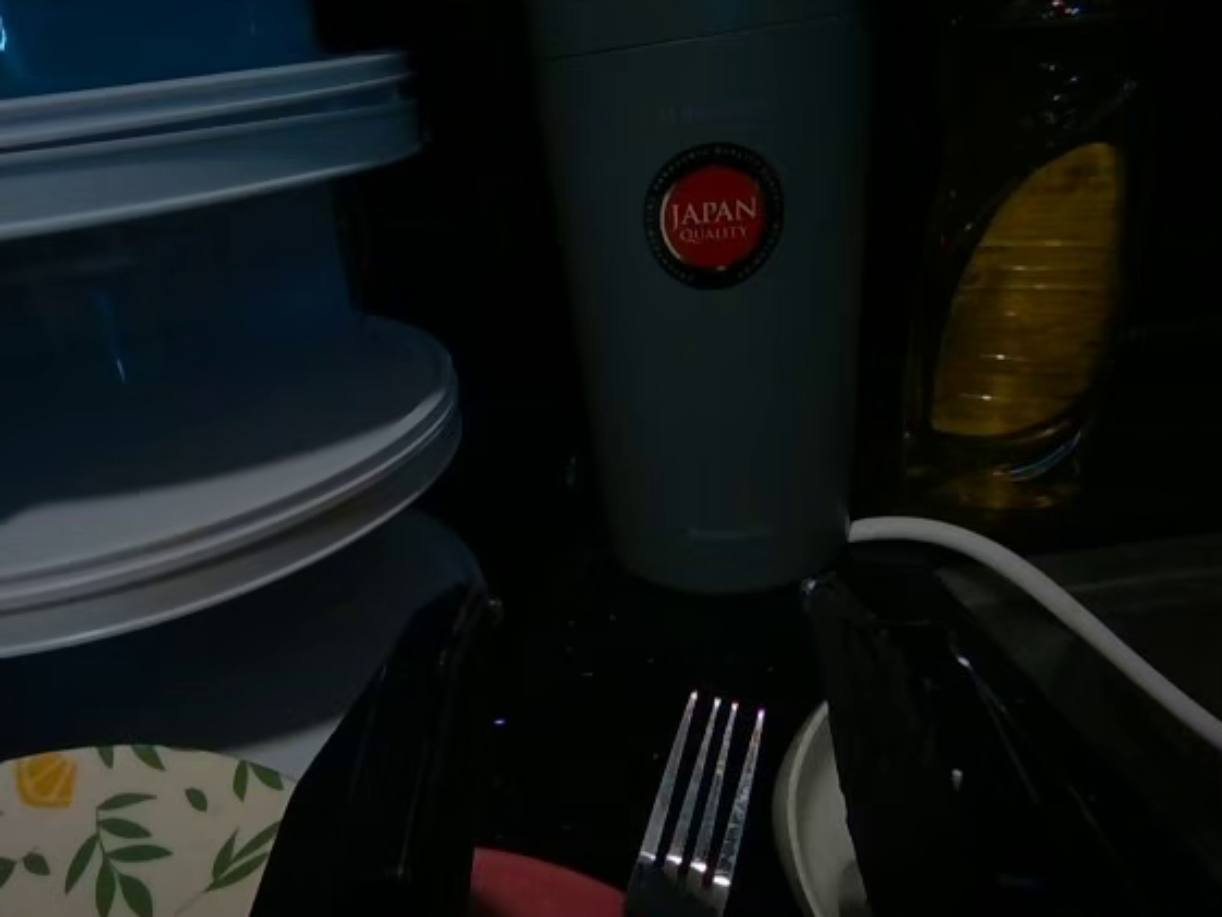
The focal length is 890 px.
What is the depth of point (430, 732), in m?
0.078
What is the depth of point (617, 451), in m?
0.358
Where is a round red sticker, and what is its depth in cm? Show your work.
Pixel: (715, 197)
Edge pixels: (714, 147), (714, 286)
Size in pixels = 286 - 147 = 139 px
True size ≈ 4.4 cm
Depth = focal length * true size / size in pixels = 890 * 4.4 / 139 = 28.2 cm
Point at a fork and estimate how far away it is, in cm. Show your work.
Pixel: (676, 894)
Edge pixels: (642, 841), (735, 866)
Size in pixels = sqrt((735 - 642)^2 + (866 - 841)^2) = 96 px
True size ≈ 2.3 cm
Depth = focal length * true size / size in pixels = 890 * 2.3 / 96 = 21.3 cm
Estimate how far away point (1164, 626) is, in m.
0.388
